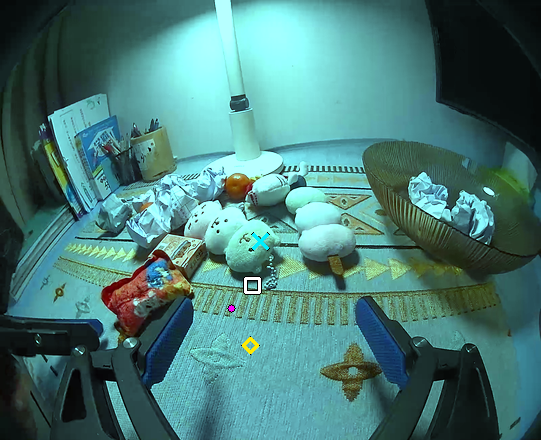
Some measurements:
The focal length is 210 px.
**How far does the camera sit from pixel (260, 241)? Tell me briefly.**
186 mm or so.

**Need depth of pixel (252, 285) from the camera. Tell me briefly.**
Estimated at 186 mm.

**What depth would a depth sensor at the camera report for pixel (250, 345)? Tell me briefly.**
143 mm.

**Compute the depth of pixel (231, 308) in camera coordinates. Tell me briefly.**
Maybe 169 mm.

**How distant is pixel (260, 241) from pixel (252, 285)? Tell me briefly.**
~40 mm

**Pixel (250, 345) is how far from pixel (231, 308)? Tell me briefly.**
Somewhere around 38 mm.

